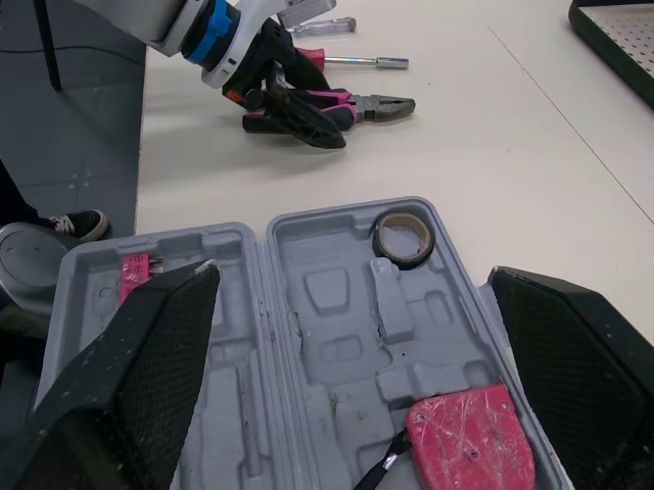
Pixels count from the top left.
(1) Report the depth value at pixel column 298, row 105. Reply in plain English.
Solution: Estimated at 30.6 cm.
(2) Find the depth of pixel column 333, row 215. Reply in plain English.
Solution: 27.9 cm from the camera.
(3) Is pixel column 107, row 217 set back farther from the camera than pixel column 31, row 256?
Solution: yes
(4) Is it the case that pixel column 300, row 432 is closer to the camera than pixel column 254, row 55?
Solution: yes
(5) How far does pixel column 250, row 66 lie from the point of view of this shot? Reply in plain English.
Solution: 28.9 cm or so.
(6) How far are pixel column 300, row 432 and pixel column 107, row 217 from each other? Reply in plain English.
Solution: Around 104.4 cm.
(7) How much distance lies between pixel column 31, row 256 and pixel column 250, row 66, point to point? Reply in plain English.
Solution: About 22.2 cm apart.
